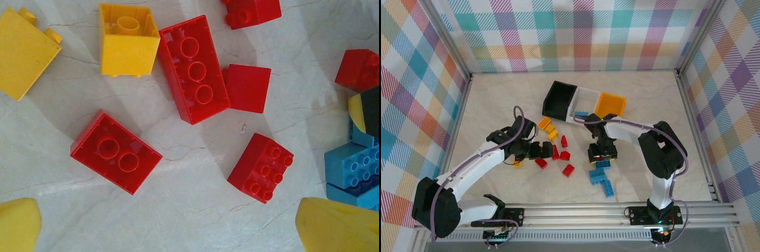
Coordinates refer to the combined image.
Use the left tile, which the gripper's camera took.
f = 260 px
> Tell me the gap between the fingertips and the small red lego at (261, 167).
0.128 m in a straight line.
> If you want to line up with the red two-stud lego at (116, 151), is it a left or a right move?
Should be left.
> how far do the fingers have to go forward to get to the red two-stud lego at (116, 151)
0.063 m more.
